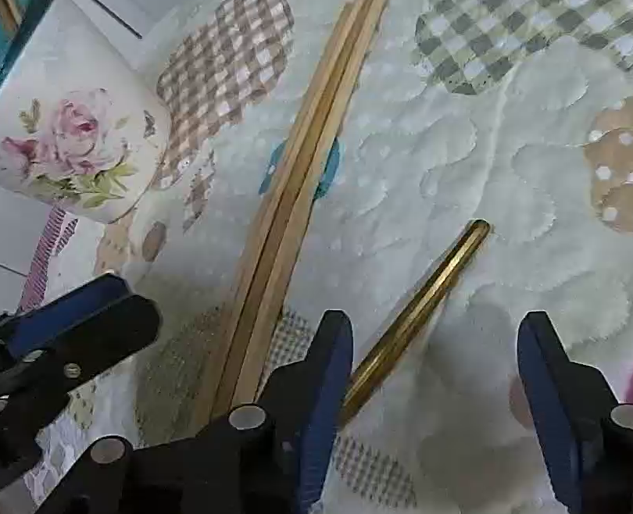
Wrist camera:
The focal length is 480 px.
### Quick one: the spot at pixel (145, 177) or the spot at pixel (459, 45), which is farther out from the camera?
The spot at pixel (145, 177)

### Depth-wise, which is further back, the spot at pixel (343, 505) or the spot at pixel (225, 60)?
The spot at pixel (225, 60)

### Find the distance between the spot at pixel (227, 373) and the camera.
Roughly 0.187 m

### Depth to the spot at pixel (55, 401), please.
Roughly 0.130 m

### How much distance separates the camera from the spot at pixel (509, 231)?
Roughly 0.141 m

